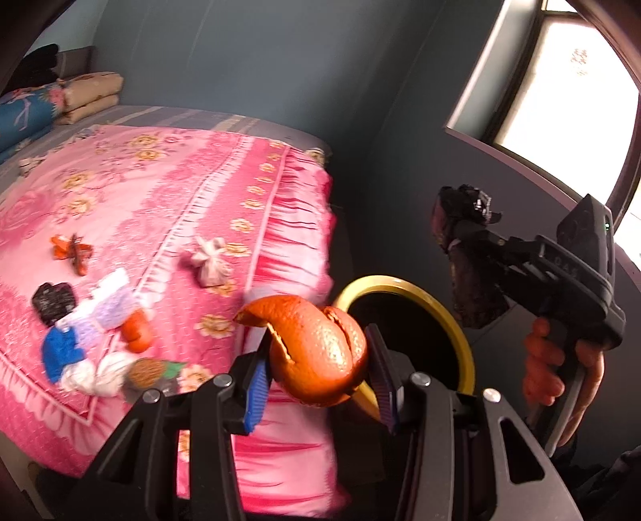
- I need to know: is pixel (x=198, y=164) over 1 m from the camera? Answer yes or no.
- no
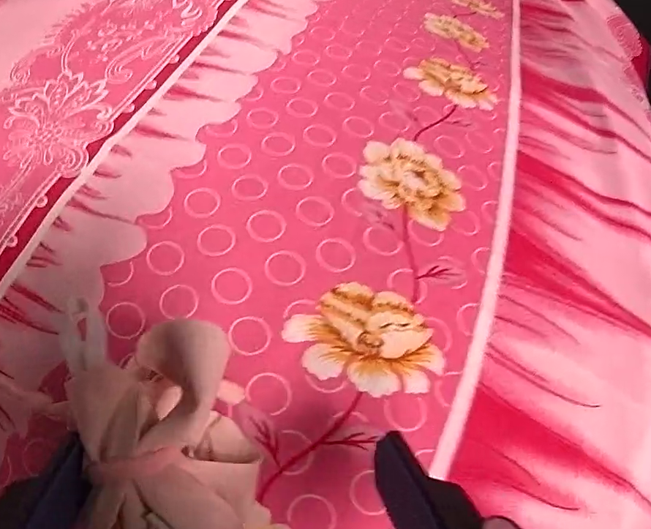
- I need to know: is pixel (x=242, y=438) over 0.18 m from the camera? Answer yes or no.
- no
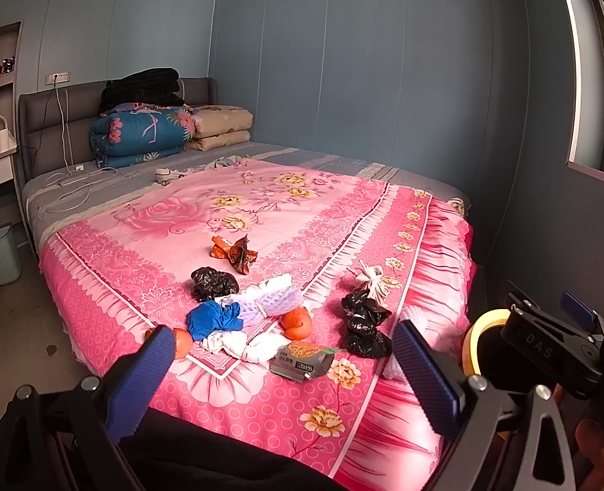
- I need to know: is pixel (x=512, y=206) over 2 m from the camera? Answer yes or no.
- no
